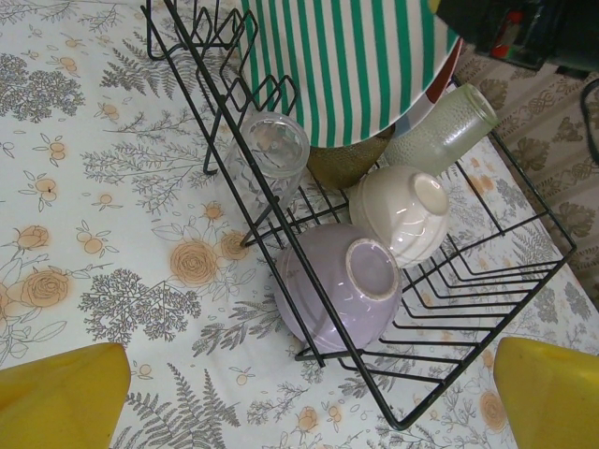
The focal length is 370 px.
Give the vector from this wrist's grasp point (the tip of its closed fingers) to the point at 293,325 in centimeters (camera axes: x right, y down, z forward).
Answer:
(-0.9, 4.6, 19.8)

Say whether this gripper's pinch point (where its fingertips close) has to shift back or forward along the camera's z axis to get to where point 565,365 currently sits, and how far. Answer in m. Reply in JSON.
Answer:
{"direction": "back", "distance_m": 0.020}

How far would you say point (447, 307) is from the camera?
403 millimetres

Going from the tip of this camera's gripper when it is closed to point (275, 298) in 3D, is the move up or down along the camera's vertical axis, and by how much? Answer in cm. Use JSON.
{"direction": "down", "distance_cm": 2.7}

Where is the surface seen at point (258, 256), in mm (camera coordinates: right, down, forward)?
(-41, 30, 345)

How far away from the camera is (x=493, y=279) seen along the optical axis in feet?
1.65

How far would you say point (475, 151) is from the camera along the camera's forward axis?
2.089 feet

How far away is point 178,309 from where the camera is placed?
290mm

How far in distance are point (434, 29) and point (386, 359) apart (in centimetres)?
29.3

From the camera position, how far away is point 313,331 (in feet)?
0.92

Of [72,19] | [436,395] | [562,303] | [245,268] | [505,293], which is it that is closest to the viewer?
[436,395]

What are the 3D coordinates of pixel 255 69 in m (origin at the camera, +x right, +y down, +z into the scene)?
(-0.052, -0.169, 0.394)

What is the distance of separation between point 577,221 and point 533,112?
0.21m

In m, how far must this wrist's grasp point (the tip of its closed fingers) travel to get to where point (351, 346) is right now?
0.13

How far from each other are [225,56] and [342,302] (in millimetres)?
334

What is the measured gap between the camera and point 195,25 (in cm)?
42.3

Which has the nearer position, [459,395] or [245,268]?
[245,268]

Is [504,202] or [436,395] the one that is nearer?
[436,395]

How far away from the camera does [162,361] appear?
0.883ft

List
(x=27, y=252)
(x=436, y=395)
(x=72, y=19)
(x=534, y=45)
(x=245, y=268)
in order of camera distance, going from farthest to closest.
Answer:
1. (x=72, y=19)
2. (x=245, y=268)
3. (x=27, y=252)
4. (x=436, y=395)
5. (x=534, y=45)

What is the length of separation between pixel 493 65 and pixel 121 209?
2.371 ft

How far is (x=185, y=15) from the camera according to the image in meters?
0.44

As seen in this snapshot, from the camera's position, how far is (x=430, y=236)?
35.6 centimetres

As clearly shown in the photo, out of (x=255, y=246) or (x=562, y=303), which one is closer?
(x=255, y=246)

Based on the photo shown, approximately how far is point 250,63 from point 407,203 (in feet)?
0.75

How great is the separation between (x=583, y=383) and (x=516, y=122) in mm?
755

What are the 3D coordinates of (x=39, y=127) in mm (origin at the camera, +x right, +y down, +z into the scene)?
(-218, -81, 299)
